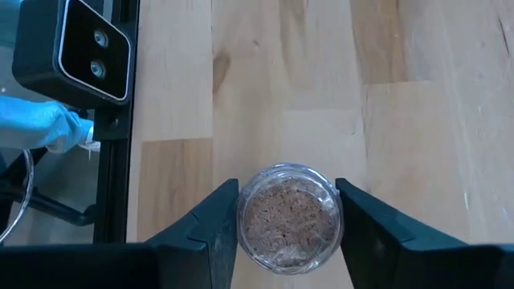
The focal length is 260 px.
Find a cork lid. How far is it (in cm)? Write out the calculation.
Position in the image: (290, 207)
Edges: (288, 163), (291, 273)
Size in the image = sqrt((291 - 288)^2 + (273 - 163)^2) = 110 px
Actual size ≈ 3.5 cm
Depth = focal length * actual size / size in the image = 260 * 3.5 / 110 = 8.3 cm
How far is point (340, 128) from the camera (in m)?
0.144
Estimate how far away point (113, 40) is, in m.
0.146
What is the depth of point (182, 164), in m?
0.153
